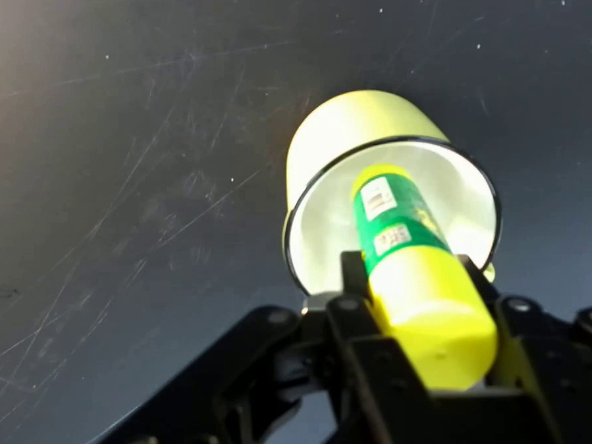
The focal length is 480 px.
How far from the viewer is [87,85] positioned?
0.254m

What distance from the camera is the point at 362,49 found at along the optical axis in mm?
251

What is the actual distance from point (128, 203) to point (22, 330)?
0.129 meters

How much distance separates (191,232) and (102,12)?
0.128m

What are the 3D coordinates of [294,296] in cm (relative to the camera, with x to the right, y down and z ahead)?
(-0.1, 5.1, 33.5)

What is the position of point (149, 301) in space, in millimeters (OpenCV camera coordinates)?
(-98, 53, 329)

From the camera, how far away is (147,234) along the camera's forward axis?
302 millimetres

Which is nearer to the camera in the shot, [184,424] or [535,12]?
[184,424]

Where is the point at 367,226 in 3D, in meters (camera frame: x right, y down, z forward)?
(0.025, 0.002, 0.167)

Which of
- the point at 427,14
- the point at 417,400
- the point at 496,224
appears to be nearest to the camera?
the point at 417,400

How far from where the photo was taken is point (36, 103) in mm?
258

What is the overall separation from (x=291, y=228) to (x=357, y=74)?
105 mm

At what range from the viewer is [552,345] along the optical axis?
9.9cm

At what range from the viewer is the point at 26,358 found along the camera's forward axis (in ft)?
1.146

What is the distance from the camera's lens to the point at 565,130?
28.0cm

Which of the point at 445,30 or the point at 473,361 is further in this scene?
the point at 445,30

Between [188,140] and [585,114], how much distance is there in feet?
0.753

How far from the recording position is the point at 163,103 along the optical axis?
26.1 centimetres

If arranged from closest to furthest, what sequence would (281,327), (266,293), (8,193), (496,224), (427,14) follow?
(281,327) < (496,224) < (427,14) < (8,193) < (266,293)

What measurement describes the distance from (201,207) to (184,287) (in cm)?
6.3

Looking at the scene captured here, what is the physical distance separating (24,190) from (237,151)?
0.401ft

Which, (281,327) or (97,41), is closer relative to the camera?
(281,327)

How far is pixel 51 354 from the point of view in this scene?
13.75 inches
